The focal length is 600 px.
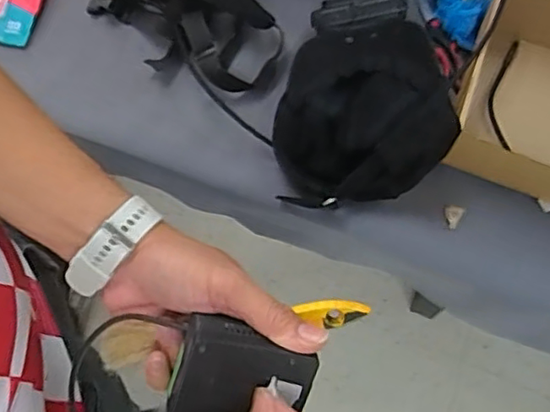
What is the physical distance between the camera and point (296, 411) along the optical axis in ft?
1.132

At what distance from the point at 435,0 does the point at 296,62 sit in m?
0.193

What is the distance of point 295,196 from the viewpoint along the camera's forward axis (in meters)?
0.621

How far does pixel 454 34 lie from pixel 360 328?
773 mm

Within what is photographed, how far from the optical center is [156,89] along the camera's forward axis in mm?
701

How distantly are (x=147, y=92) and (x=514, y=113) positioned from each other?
0.448m

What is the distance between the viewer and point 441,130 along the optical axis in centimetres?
54.5

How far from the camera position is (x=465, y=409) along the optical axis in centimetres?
124.2

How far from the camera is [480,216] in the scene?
62.2 cm

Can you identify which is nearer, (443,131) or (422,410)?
(443,131)

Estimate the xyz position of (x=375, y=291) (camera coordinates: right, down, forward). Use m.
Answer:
(0.220, 0.186, 1.308)

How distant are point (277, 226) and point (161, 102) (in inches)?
7.80

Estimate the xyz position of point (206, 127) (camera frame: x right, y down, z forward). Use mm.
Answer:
(-75, -87, 658)

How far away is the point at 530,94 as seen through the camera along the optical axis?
2.330ft

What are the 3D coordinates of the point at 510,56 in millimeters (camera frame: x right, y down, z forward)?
(267, -170, 660)

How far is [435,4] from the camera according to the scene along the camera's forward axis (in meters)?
0.699

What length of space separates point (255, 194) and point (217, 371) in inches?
12.14

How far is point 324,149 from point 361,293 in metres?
0.757

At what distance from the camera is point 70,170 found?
361 mm

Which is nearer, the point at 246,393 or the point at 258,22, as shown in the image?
the point at 246,393

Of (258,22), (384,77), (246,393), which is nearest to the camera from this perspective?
(246,393)

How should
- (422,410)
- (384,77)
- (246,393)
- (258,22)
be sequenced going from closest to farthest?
1. (246,393)
2. (384,77)
3. (258,22)
4. (422,410)

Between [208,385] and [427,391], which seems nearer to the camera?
[208,385]
